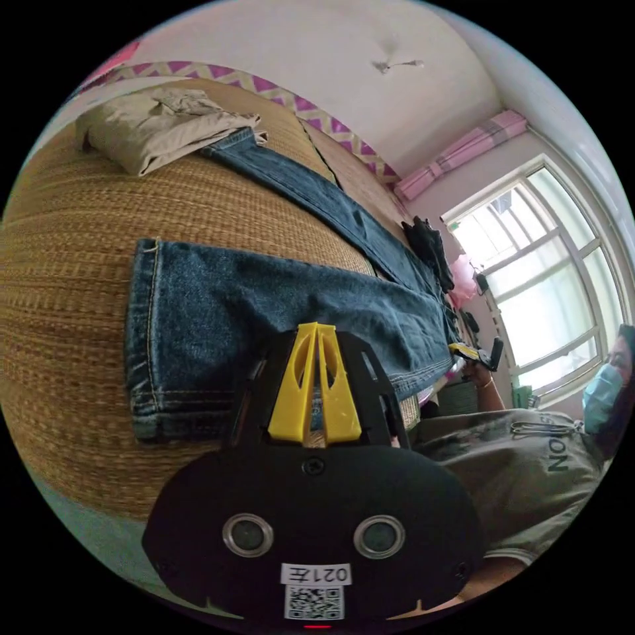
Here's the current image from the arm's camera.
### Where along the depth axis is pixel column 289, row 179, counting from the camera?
57.3 centimetres

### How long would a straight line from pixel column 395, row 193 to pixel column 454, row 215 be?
132.4 centimetres

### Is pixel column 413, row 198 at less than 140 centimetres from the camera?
no

